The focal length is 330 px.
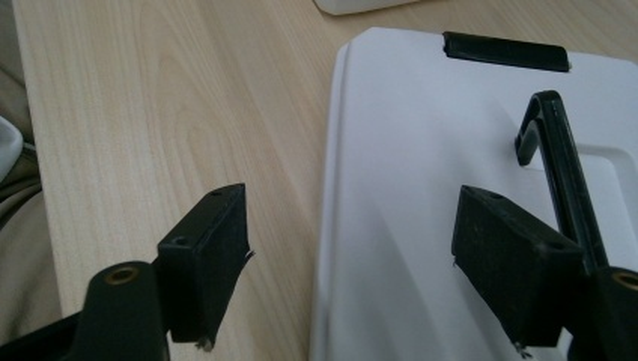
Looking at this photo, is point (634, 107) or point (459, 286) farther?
point (634, 107)

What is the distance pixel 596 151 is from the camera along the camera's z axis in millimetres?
156

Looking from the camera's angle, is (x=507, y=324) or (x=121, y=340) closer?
(x=121, y=340)

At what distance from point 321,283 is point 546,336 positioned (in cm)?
7.6

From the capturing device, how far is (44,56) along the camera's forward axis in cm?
17.6

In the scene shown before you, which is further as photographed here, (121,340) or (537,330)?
(537,330)

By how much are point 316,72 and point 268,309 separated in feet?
0.427

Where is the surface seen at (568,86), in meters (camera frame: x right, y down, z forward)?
(0.129, -0.049, 0.168)

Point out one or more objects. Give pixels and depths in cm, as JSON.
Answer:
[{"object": "black handle", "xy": [562, 164], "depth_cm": 10.5}, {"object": "black latch", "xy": [504, 50], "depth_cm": 17.2}]

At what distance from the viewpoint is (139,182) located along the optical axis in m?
0.156

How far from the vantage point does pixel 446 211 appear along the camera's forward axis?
0.445 feet

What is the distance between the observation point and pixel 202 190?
15.8cm

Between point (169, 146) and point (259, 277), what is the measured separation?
0.263 feet

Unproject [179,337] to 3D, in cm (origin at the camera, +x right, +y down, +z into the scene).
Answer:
(-3.1, 3.5, 7.2)

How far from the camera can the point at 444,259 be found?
12.8 cm

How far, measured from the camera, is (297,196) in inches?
6.37

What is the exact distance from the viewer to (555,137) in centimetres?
10.8

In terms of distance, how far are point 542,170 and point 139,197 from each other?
0.187m
